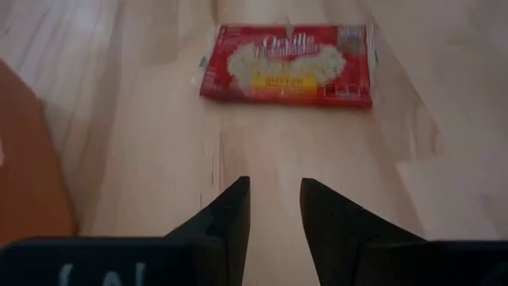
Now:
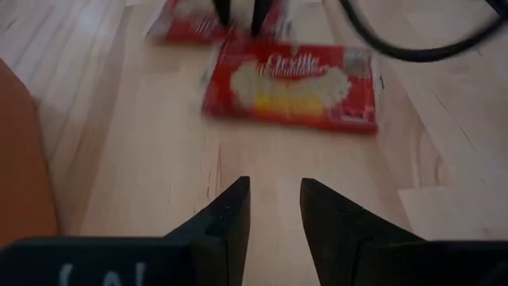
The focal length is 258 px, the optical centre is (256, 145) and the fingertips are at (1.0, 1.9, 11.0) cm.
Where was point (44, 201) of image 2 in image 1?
[58, 197]
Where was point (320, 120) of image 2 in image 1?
[316, 98]
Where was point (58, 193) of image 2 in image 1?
[70, 190]
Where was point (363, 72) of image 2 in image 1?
[358, 48]
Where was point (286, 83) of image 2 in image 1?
[282, 64]
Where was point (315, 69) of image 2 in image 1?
[310, 48]
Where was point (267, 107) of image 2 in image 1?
[263, 89]
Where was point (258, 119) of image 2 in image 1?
[256, 102]
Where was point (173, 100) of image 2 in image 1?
[173, 88]
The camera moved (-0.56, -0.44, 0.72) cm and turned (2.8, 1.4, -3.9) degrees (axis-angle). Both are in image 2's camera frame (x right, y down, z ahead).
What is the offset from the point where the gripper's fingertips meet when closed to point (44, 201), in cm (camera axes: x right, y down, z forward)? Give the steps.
Match in image 1: (58, 197)
Lens distortion: small
Corrected for the turn = (58, 197) rotated by (-2.8, -1.4, 3.9) degrees = (42, 197)
Parallax in y = 197 - 201 = -4 px, too small to triangulate
Estimated depth ≈ 19.5 cm
Right of the camera ≈ -16.2 cm
Down from the camera ≈ 4.3 cm
Offset = (right, down, depth) - fingertips = (-16.2, 4.3, 19.5) - (1.0, 1.9, 11.0) = (-17.2, 2.4, 8.5) cm
Would the fingertips close on that exact spot? no
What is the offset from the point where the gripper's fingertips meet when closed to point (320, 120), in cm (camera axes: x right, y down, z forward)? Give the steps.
Match in image 1: (316, 98)
Lens distortion: small
Corrected for the turn = (316, 98) rotated by (-2.8, -1.4, 3.9) degrees = (312, 115)
Parallax in x = 312 - 320 = -8 px, too small to triangulate
Estimated depth ≈ 23.1 cm
Right of the camera = (x - centre x) * depth / focal length = (320 - 256) * 23.1 / 258 = 5.7 cm
Down from the camera = (y - centre y) * depth / focal length = (120 - 145) * 23.1 / 258 = -2.2 cm
Offset = (right, down, depth) - fingertips = (5.7, -2.2, 23.1) - (1.0, 1.9, 11.0) = (4.7, -4.1, 12.1) cm
Would the fingertips close on that exact spot? no
